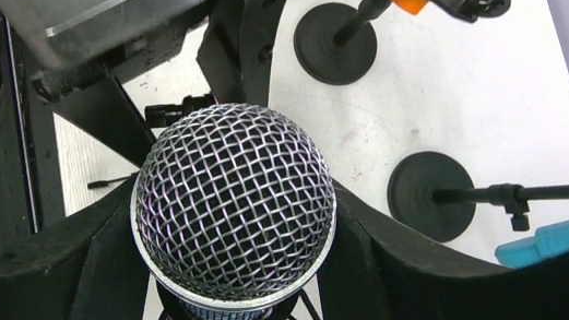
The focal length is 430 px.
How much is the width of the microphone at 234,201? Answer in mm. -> 52 mm
